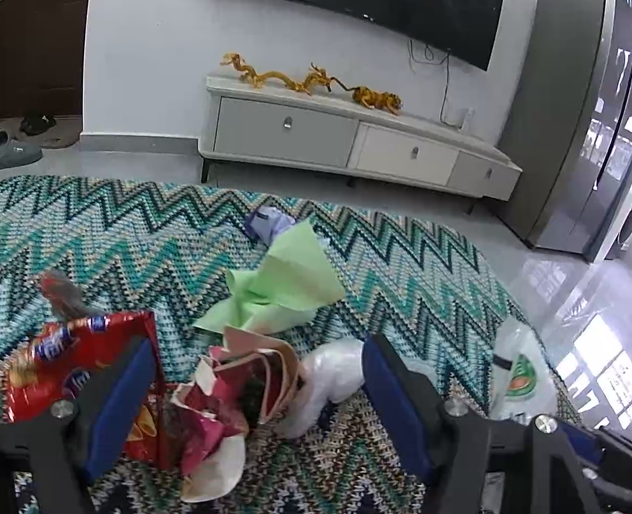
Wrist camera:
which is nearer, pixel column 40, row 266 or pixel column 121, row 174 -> pixel column 40, row 266
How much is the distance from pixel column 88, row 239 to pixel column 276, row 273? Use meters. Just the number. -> 0.17
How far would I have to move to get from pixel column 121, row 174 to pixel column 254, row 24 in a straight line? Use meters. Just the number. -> 0.88
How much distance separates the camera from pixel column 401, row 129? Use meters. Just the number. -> 1.45
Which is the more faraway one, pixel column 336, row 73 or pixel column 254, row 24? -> pixel column 336, row 73
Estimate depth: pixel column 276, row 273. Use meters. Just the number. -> 0.18
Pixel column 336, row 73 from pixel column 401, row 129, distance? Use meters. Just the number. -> 0.41
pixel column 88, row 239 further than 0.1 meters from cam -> yes
